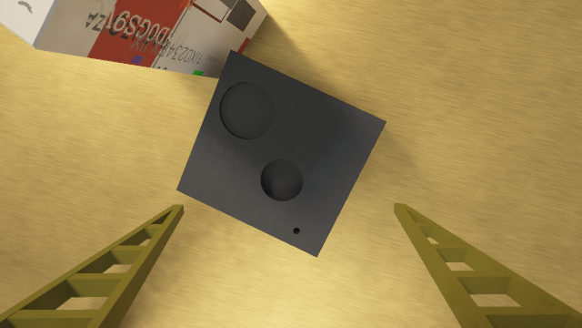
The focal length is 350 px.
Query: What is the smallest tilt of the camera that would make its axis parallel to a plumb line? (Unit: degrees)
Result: 13°.
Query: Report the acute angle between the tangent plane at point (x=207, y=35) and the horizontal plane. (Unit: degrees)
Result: 90°.
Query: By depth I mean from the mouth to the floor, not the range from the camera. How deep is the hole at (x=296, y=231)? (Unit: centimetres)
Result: 0.6 cm.
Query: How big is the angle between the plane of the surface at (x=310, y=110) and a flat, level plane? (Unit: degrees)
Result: 0°.
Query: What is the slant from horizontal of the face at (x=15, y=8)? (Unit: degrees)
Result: 0°.
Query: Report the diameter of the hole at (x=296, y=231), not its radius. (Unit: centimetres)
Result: 0.4 cm.
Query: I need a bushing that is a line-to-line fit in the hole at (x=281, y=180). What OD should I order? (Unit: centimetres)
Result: 2.7 cm.
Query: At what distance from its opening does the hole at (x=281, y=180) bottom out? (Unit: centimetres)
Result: 1.0 cm.
